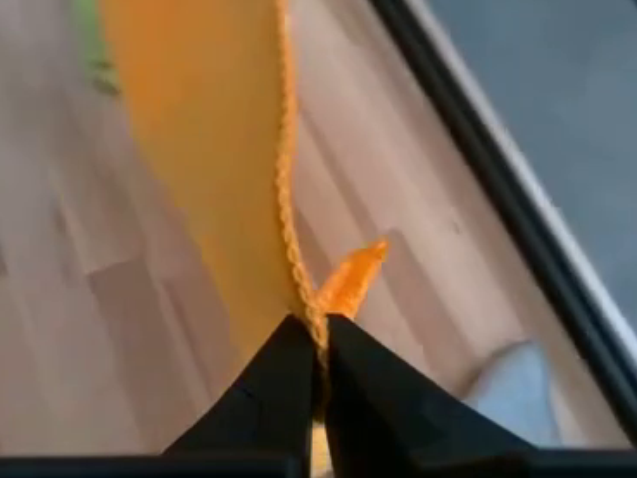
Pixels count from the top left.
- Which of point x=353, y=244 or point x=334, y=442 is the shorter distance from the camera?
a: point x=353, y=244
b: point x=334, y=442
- b
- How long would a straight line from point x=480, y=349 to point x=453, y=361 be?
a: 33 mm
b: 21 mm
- b
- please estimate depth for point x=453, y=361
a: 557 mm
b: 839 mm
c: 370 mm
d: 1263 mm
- c
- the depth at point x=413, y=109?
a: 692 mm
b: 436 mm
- b
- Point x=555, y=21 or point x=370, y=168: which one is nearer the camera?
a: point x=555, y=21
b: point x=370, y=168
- b
